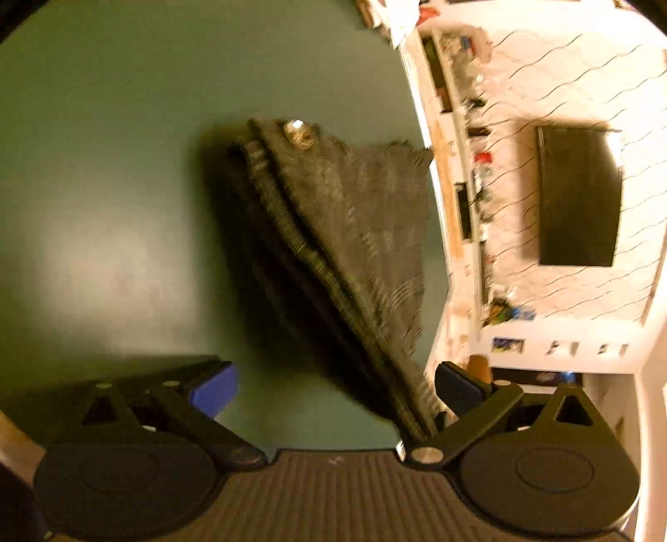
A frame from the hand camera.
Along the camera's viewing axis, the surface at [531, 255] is 202.6 cm out.
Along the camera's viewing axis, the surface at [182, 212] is 11.1 cm out.
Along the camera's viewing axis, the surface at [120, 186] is 8.7 cm out.
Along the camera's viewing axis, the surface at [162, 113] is 9.7 cm out.
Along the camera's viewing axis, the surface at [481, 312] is 218.7 cm out.
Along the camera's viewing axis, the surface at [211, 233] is 12.4 cm out.
